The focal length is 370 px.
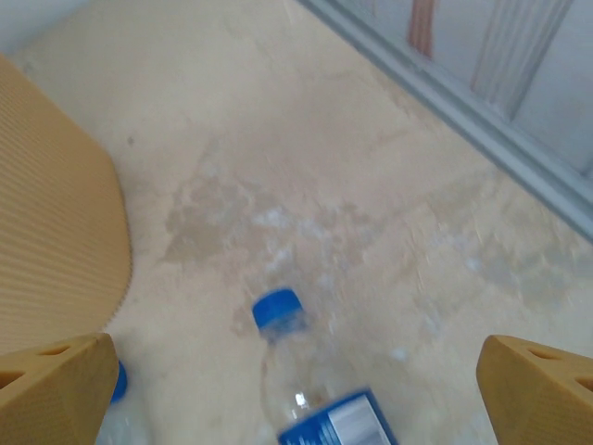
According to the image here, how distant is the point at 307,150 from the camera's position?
0.30 metres

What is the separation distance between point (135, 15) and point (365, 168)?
34.4 cm

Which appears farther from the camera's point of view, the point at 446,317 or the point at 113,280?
the point at 113,280

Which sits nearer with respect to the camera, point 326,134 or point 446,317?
point 446,317

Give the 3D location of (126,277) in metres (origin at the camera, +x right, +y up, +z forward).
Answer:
(-0.131, -0.045, 0.283)

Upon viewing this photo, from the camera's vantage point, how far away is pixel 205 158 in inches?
12.62

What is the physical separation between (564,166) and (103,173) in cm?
37.2

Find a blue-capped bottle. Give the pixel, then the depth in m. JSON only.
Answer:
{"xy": [310, 379], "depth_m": 0.233}

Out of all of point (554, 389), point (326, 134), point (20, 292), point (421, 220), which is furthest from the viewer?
point (326, 134)

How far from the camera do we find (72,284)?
0.755ft

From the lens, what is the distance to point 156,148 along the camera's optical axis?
337mm

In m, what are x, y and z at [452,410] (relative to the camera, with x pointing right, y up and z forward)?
(0.092, -0.110, 0.210)

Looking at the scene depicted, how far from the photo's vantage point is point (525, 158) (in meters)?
0.28

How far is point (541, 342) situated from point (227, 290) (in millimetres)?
204

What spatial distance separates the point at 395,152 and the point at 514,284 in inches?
4.86

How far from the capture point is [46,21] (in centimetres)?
45.4

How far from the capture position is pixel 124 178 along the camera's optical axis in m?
0.33

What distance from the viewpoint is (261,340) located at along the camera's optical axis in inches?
9.83
